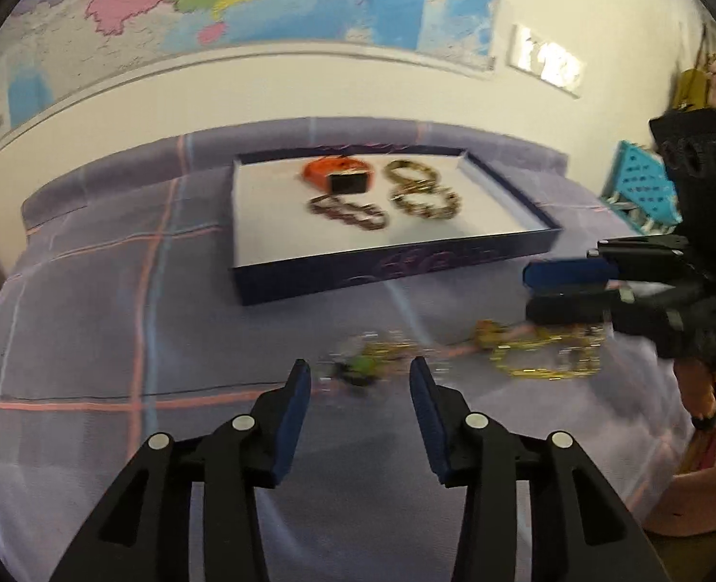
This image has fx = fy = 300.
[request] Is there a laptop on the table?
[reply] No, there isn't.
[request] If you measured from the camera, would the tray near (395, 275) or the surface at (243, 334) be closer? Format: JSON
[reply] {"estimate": "surface at (243, 334)"}
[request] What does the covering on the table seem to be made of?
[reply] It seems to be made of woven fabric.
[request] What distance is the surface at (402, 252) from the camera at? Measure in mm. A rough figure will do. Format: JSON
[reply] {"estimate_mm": 188}
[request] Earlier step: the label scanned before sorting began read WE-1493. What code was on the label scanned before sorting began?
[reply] WE-1493
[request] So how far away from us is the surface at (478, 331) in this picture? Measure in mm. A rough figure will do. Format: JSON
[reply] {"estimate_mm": 171}
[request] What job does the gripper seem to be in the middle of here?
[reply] It seems to be sorting bracelets and other small jewellery into a shallow box.
